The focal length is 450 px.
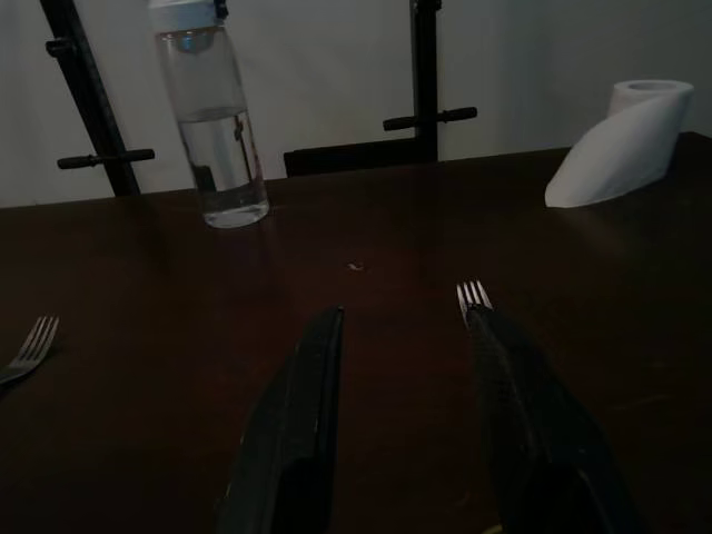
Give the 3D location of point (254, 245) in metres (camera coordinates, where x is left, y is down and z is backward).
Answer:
(0.096, -0.014, -0.434)

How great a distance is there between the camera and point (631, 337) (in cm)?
26.9

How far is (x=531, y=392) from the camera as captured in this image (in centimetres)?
7.5

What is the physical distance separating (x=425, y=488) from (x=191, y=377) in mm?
156

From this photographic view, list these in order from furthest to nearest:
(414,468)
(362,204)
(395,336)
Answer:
(362,204), (395,336), (414,468)

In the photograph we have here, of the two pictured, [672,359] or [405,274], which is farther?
[405,274]

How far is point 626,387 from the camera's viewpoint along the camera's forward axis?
0.776 feet

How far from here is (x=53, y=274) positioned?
423 mm

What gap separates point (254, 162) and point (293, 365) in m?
0.414

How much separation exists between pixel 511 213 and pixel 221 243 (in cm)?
28.2

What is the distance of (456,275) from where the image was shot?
34.9 cm

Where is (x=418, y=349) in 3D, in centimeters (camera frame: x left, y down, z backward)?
(-3.9, 5.5, -27.6)

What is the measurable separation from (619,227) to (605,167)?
0.228 ft

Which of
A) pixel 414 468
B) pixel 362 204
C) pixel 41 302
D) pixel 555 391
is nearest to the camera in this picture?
pixel 555 391

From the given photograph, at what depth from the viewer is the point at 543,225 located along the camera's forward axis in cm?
40.6

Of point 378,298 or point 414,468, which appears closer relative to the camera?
point 414,468

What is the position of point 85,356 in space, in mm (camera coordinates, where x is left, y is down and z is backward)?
(184, 66, -309)

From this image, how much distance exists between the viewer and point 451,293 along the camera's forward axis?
32.8 centimetres

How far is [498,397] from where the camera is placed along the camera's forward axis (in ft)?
0.267

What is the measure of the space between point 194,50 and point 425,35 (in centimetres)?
87.6

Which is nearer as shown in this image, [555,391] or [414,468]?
[555,391]

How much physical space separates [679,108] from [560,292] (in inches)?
10.22

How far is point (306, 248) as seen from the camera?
417 mm
